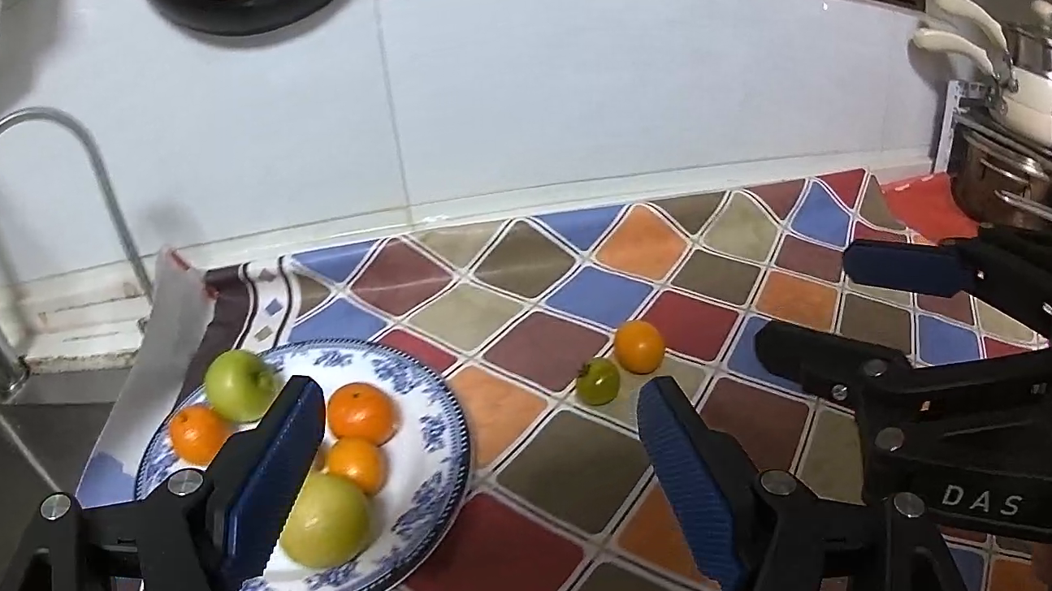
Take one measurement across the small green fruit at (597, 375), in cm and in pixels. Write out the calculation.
True span ≈ 3.1 cm
Edge pixels: (597, 357), (597, 407)
Apparent span = 407 - 357 = 50 px
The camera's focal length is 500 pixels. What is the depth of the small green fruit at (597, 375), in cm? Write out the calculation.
Depth = focal length * true span / apparent span = 500 * 3.1 / 50 = 31.0 cm
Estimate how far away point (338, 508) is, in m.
0.203
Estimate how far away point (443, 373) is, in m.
0.335
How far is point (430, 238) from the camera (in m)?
0.427
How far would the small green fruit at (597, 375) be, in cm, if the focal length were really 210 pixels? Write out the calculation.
Depth = focal length * true span / apparent span = 210 * 3.1 / 50 = 13.0 cm
